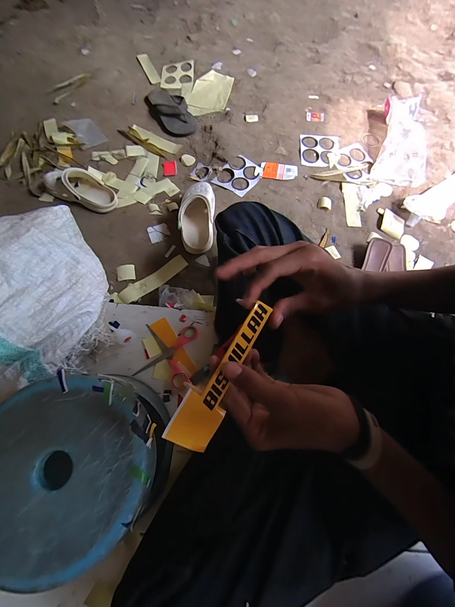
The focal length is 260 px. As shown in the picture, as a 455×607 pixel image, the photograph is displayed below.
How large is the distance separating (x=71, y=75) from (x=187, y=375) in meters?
1.275

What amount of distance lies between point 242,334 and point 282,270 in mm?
76

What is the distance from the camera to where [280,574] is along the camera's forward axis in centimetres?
30.5

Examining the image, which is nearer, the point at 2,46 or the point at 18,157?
the point at 18,157

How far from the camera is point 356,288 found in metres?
0.288

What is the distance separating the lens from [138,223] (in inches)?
30.78

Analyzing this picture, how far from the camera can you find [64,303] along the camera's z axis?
452mm

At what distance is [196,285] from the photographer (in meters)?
0.701

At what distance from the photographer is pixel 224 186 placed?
32.58 inches

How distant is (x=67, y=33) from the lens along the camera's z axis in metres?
1.120

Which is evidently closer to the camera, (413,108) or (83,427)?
(83,427)

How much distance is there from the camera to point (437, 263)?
2.424ft

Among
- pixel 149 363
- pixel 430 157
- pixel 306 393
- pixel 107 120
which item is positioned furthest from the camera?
pixel 107 120

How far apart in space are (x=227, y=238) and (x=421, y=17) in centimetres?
161.9

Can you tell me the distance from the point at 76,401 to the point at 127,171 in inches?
31.83

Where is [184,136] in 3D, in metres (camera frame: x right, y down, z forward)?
(-0.157, -0.602, 0.932)

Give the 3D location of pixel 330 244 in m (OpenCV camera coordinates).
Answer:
(0.298, -0.171, 0.750)

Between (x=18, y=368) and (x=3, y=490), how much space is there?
0.188 metres

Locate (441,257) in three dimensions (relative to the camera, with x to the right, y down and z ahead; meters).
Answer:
(0.623, -0.135, 0.752)

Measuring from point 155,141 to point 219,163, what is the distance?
0.860 ft

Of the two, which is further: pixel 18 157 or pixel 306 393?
pixel 18 157

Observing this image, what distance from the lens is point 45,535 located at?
0.297 meters

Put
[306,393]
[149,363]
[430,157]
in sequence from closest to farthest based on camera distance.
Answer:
[306,393]
[149,363]
[430,157]
